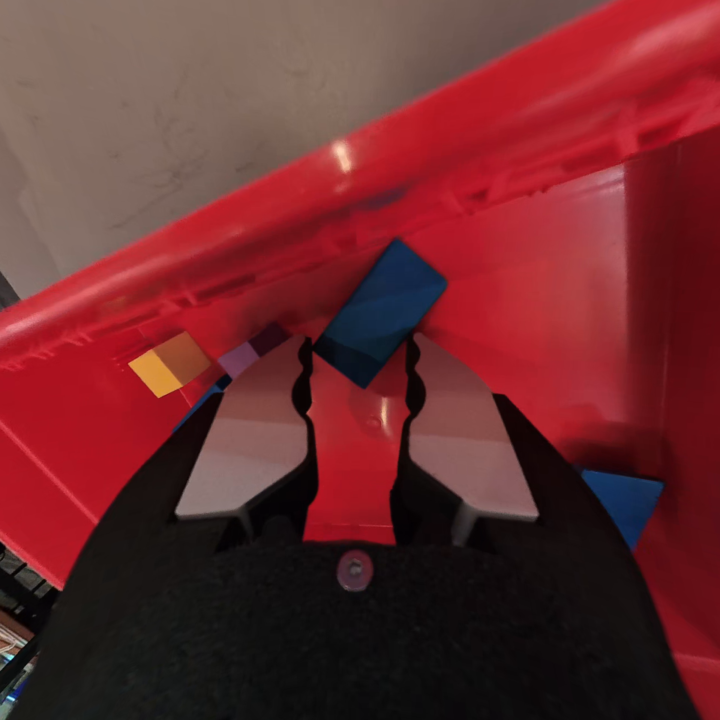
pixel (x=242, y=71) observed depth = 115mm
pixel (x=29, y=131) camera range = 151mm
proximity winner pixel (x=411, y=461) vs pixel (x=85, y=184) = pixel (x=411, y=461)
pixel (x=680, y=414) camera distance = 120mm
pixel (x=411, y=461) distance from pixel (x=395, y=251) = 86mm
